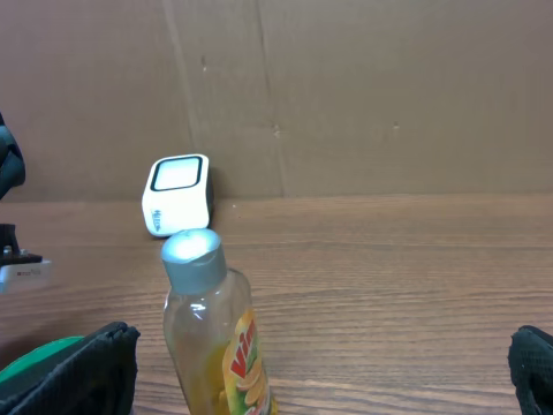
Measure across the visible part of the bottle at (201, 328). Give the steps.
Actual size ~ 4.9 cm
Endpoints: (165, 337), (253, 317)
Size in the image = sqrt((253 - 165)**2 + (337 - 317)**2) = 90 px
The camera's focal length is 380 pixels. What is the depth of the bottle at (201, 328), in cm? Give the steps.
Distance = focal length * actual size / size in the image = 380 * 4.9 / 90 = 20.7 cm
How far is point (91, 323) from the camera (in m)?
0.391
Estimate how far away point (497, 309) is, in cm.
36.7
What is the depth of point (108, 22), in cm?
57.0
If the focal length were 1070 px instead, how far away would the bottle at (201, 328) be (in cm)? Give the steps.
Distance = focal length * actual size / size in the image = 1070 * 4.9 / 90 = 58.3 cm
